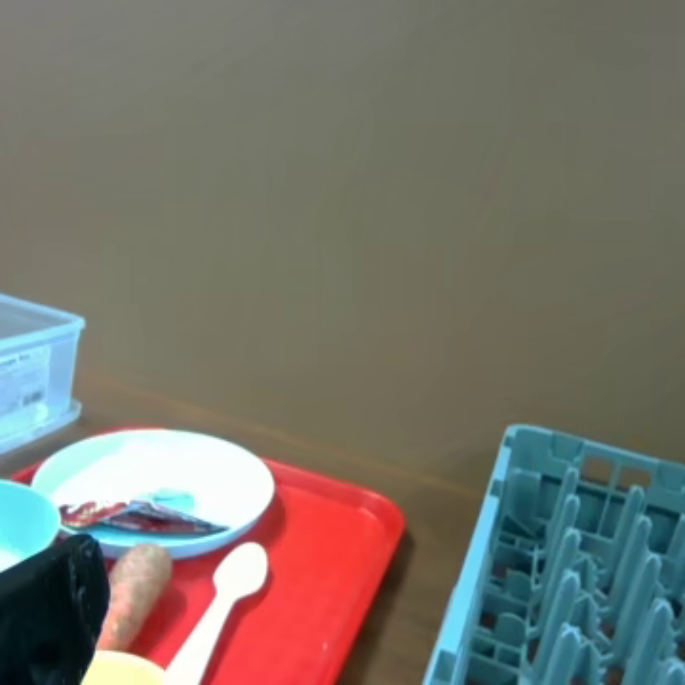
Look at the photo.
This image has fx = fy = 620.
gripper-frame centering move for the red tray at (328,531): 2.5 in left, 11.4 in down
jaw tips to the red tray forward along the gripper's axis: 13.1 in
